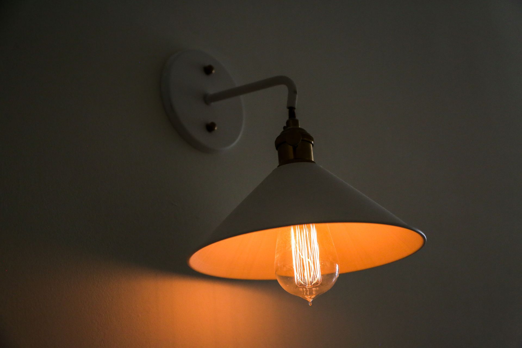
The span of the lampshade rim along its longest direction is 220 millimetres.
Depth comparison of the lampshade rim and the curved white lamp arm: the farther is the curved white lamp arm.
